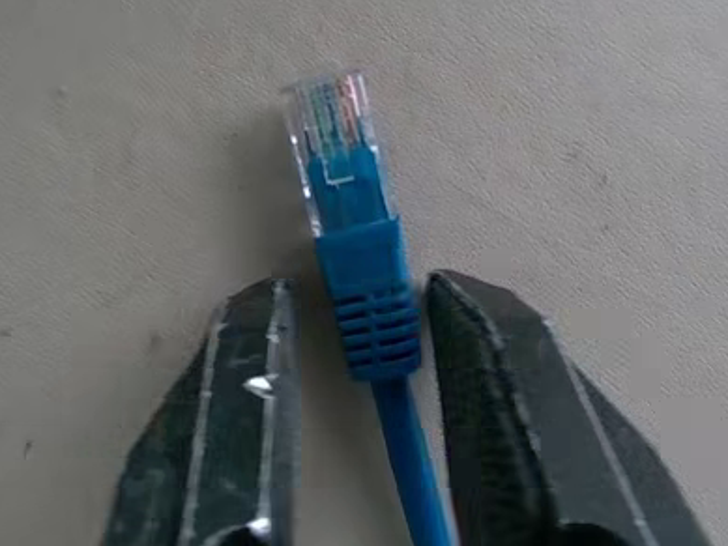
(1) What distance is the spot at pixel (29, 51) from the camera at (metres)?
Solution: 0.10
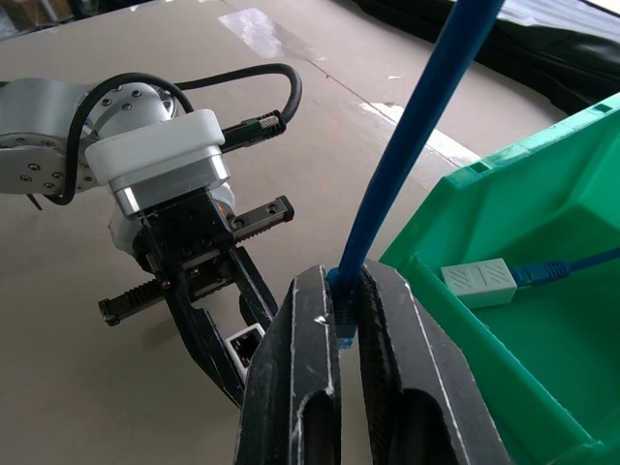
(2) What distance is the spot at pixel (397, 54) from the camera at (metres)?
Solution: 0.44
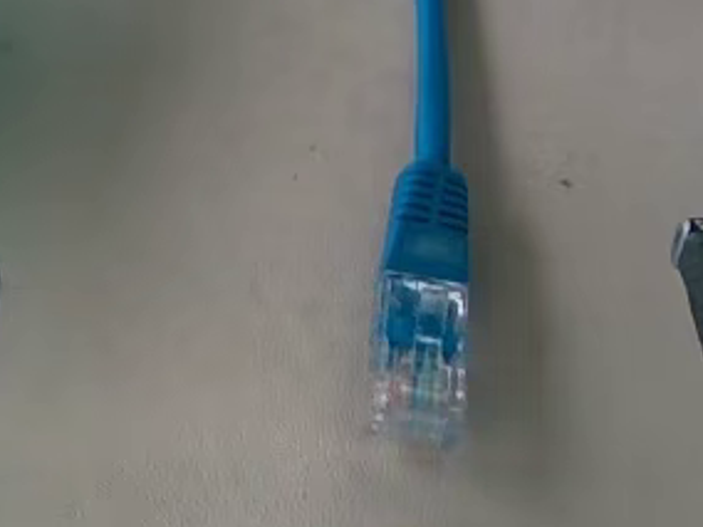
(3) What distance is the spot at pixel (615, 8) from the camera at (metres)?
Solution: 0.18
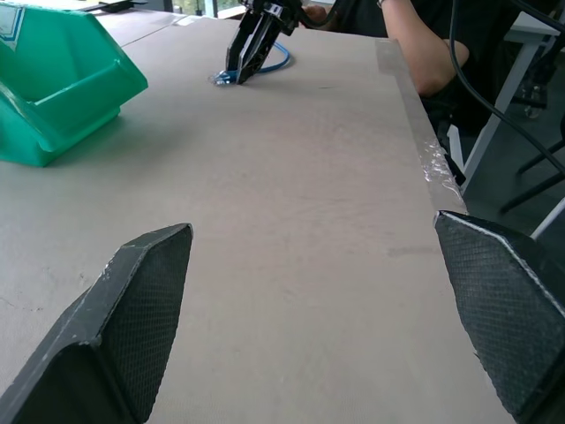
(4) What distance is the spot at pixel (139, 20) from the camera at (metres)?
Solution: 0.62
